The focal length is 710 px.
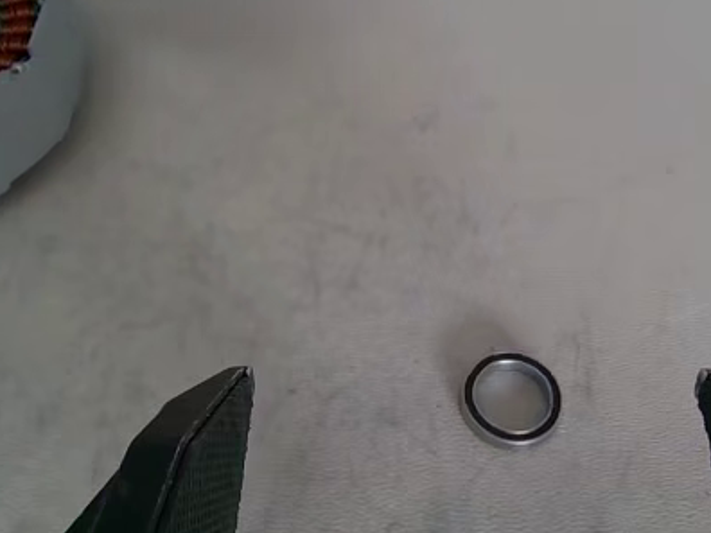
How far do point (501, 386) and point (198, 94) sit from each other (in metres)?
0.11

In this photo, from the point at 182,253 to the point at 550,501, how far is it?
3.73 inches

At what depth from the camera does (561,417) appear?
0.14 m

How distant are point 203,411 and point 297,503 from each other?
0.05 meters

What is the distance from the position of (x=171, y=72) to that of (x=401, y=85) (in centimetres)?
6.2

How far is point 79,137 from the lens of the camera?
184mm

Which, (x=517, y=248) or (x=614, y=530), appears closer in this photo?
(x=614, y=530)

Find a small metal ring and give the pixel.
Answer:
[510, 397]

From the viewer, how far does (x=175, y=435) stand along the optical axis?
82 millimetres

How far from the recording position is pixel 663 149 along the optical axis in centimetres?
18.0

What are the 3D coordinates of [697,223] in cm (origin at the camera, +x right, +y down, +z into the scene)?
(8.3, -1.0, 16.8)

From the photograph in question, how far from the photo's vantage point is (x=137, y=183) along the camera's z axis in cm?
17.5

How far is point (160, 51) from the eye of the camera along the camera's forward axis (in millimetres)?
203

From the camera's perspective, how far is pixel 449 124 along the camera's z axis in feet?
0.61

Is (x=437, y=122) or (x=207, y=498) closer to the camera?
(x=207, y=498)

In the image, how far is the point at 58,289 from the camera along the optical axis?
15.9cm

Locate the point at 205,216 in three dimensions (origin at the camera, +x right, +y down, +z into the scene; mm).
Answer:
(-35, -12, 169)
